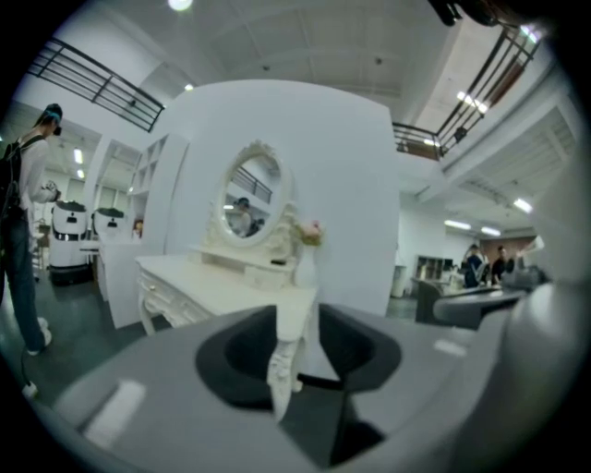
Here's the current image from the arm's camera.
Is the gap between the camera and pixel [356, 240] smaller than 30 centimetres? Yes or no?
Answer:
no
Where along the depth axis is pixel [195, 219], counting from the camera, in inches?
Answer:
39.6 inches
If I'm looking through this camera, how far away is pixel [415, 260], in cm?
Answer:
263.8 centimetres
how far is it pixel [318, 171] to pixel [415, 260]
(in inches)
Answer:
131.9 inches
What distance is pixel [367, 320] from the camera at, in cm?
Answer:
6.9 centimetres
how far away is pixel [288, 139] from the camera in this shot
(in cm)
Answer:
85.2 centimetres
